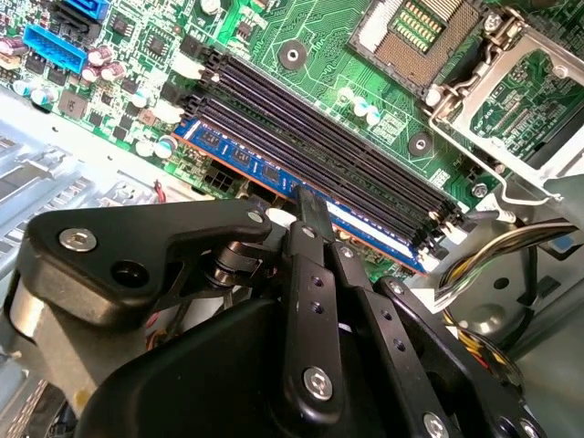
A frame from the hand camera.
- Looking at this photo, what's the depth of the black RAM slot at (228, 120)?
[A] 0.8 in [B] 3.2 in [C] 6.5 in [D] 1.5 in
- [C]
